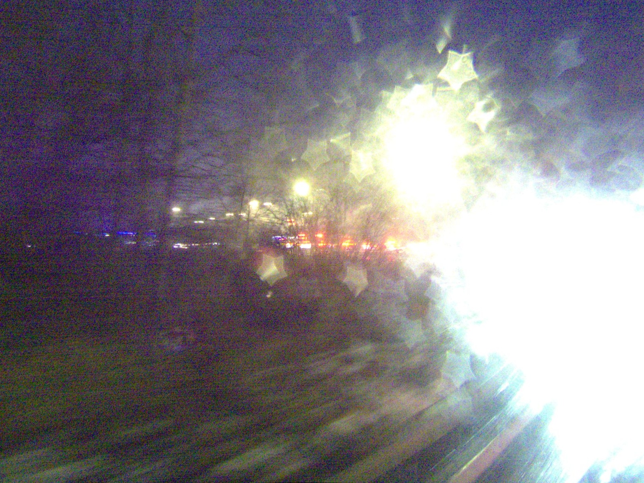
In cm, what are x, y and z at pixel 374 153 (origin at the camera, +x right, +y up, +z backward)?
(162, 262, -1246)

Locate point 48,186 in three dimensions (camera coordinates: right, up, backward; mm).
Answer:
(-3552, 691, -5064)

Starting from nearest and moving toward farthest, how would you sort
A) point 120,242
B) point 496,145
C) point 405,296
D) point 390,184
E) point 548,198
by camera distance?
1. point 120,242
2. point 405,296
3. point 496,145
4. point 390,184
5. point 548,198

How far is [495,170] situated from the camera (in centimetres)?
749

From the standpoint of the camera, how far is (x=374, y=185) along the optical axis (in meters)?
12.1

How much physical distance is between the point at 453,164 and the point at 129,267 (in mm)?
6045

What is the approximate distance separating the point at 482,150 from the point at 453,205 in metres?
67.3

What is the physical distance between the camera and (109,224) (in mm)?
4823

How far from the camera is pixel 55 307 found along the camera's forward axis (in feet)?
16.1

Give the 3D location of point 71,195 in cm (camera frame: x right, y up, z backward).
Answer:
(-350, 63, -547)

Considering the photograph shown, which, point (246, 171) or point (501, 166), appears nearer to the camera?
point (501, 166)

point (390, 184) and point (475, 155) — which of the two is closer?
point (475, 155)

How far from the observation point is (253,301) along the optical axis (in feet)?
26.4

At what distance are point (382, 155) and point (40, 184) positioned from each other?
8728 mm

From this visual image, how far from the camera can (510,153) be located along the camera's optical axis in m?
7.35

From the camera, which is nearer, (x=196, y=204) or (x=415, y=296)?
(x=415, y=296)

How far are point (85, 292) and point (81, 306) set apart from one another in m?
0.66

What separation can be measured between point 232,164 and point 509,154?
5.14 metres

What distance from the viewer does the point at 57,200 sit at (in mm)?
5045

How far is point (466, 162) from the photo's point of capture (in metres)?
7.76

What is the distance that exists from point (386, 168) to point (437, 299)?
607 cm

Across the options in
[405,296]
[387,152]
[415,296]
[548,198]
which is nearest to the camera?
[415,296]

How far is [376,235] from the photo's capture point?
11982 mm
